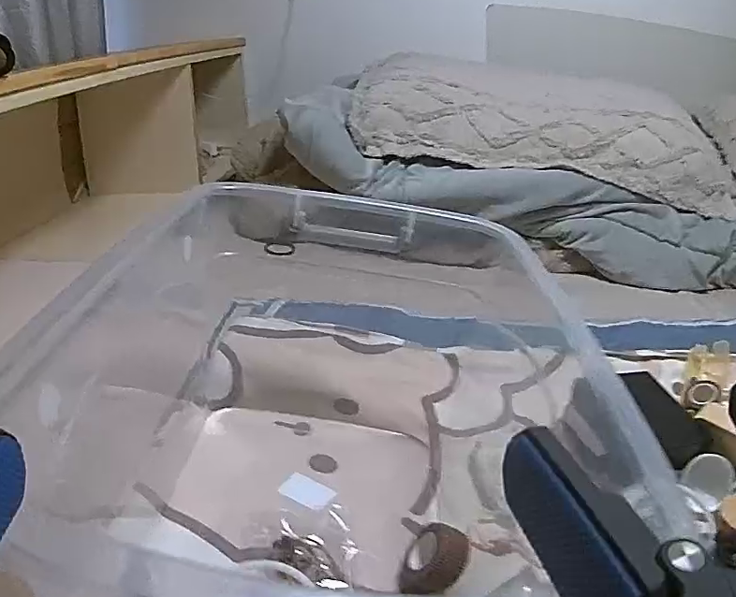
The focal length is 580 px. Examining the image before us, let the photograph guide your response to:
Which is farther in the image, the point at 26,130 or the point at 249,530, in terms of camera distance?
the point at 26,130

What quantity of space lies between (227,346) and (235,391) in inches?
2.43

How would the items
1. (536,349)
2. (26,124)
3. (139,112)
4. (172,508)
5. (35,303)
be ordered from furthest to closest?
(139,112) > (26,124) > (35,303) > (172,508) > (536,349)

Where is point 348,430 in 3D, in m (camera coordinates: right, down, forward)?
(-0.015, 0.121, 0.518)

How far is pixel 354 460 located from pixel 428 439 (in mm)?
79

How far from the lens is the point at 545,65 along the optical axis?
1.19 m

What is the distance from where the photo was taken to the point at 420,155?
0.87m

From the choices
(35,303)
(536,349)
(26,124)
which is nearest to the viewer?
(536,349)

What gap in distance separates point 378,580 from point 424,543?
0.04 meters

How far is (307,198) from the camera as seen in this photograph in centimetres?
46.3

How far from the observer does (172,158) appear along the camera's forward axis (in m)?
1.00

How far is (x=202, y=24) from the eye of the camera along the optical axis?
1.21 metres

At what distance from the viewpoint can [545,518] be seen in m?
0.10

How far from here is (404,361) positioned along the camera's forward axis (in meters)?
0.60

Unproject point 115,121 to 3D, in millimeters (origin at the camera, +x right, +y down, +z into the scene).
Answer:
(-468, -337, 972)

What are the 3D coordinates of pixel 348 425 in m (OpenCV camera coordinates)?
(-0.016, 0.118, 0.527)

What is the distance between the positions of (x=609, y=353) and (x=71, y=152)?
984 millimetres

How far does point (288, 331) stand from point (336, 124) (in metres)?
0.39

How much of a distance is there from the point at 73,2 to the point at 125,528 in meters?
1.11

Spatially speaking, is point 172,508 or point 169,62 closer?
point 172,508

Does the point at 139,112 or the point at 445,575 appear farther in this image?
the point at 139,112

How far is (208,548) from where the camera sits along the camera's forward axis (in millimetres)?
364

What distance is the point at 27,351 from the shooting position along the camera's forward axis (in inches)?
7.87
